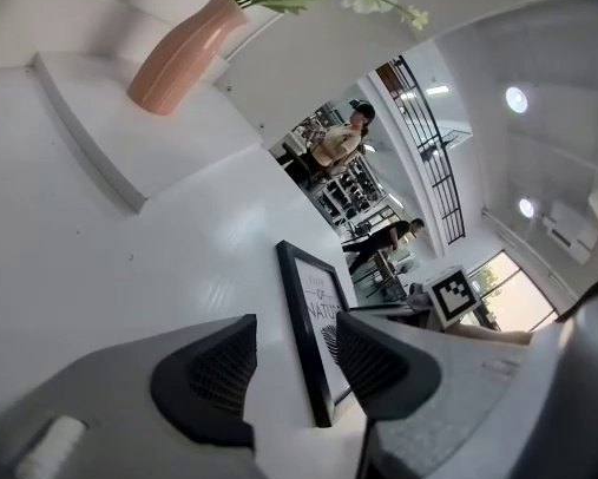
Operator: Give me the depth of the spot at pixel (432,125). Answer in meters. Digits only.
Robot: 2.858
Operator: Range to the spot at pixel (211,115) (meters)? Digits only.
Robot: 0.231
Operator: Which has the lower depth value, the spot at pixel (267,86) or the spot at pixel (418,105)?
Robot: spot at pixel (267,86)
Operator: Tell me by how much the spot at pixel (230,115) is farther from the camera than the spot at pixel (302,299). Answer in meters. Digits only.
Robot: 0.108
Operator: please estimate depth for the spot at pixel (347,149)
Answer in meters. Digits only.
Robot: 1.369
